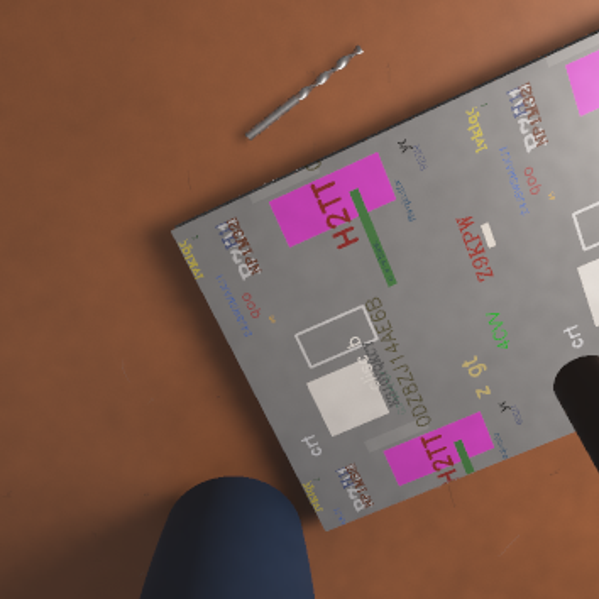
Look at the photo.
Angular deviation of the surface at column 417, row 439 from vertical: 90 degrees
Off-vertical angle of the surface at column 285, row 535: 3 degrees
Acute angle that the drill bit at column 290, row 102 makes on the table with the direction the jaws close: 38 degrees
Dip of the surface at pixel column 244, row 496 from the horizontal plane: 86 degrees
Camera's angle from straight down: 17 degrees
